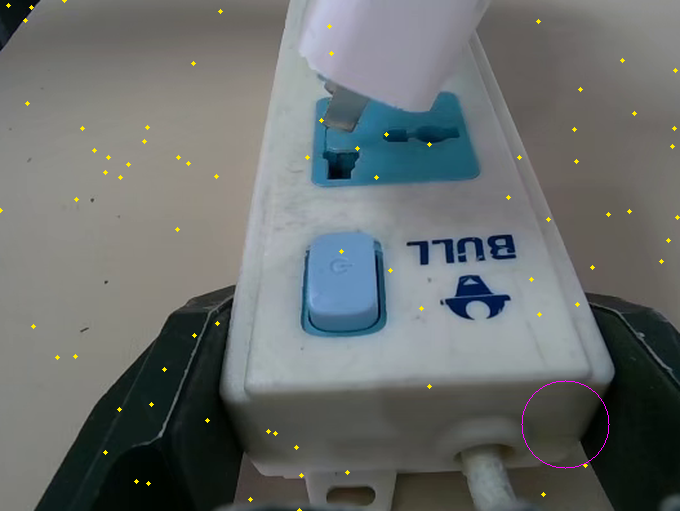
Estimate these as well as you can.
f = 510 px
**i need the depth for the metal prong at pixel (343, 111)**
Seen from the camera, the metal prong at pixel (343, 111) lies at a depth of 10.1 centimetres.

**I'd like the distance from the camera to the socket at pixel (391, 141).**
The depth of the socket at pixel (391, 141) is 10.9 centimetres.

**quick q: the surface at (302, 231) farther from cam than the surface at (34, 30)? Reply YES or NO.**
NO

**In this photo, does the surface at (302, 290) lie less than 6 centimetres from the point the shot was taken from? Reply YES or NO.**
NO

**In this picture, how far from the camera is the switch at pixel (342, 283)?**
The range from the camera to the switch at pixel (342, 283) is 7.6 centimetres.

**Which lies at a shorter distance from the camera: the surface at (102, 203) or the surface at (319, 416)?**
The surface at (102, 203) and the surface at (319, 416) differ in depth, and the closer of them is the surface at (319, 416).

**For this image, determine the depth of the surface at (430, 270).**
In camera coordinates, the surface at (430, 270) has a depth of 8.0 centimetres.

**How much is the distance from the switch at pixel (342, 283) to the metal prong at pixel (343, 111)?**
Straight-line distance, the switch at pixel (342, 283) to the metal prong at pixel (343, 111): 4.1 centimetres.

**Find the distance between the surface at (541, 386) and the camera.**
In this image, the depth of the surface at (541, 386) is roughly 6.8 centimetres.

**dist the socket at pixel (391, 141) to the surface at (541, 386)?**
The segment joining the socket at pixel (391, 141) and the surface at (541, 386) has a length of 6.1 centimetres.

